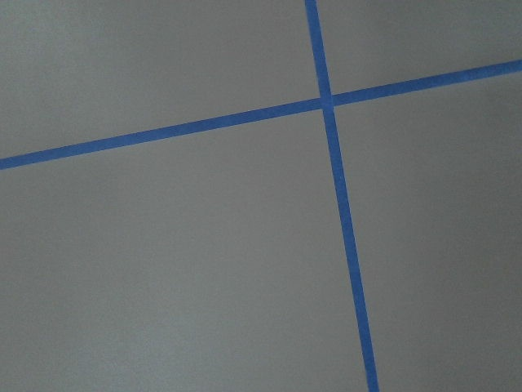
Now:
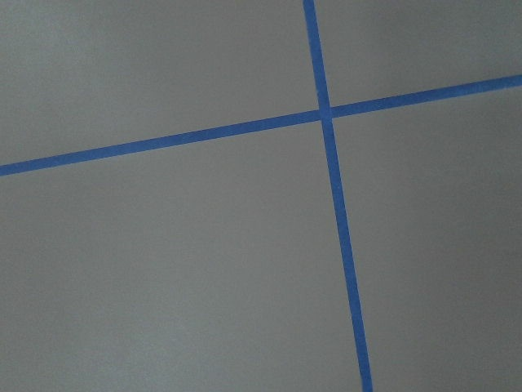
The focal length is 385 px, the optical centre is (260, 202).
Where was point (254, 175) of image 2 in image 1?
[255, 166]
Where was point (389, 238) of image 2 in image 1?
[393, 227]
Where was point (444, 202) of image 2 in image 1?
[448, 191]
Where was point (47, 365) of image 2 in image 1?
[48, 362]
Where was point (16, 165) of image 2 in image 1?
[10, 159]
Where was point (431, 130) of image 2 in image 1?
[435, 117]
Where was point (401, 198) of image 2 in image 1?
[405, 187]
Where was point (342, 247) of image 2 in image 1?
[346, 237]
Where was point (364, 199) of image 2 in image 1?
[367, 189]
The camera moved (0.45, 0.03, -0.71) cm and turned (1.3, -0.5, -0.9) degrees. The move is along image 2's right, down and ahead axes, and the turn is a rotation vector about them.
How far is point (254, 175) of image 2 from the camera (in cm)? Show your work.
Match in image 1: (255, 166)
Lens distortion: small
With the camera's turn undone = (255, 166) rotated by (-1.3, 0.5, 0.9) degrees = (259, 175)
Parallax in x = 259 - 254 = 5 px, too small to triangulate
Depth by eye ≈ 38.1 cm
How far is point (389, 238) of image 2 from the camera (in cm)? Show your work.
Match in image 1: (393, 227)
Lens distortion: small
With the camera's turn undone = (393, 227) rotated by (-1.3, 0.5, 0.9) degrees = (397, 238)
Parallax in x = 397 - 389 = 8 px, too small to triangulate
Depth by eye ≈ 37.4 cm
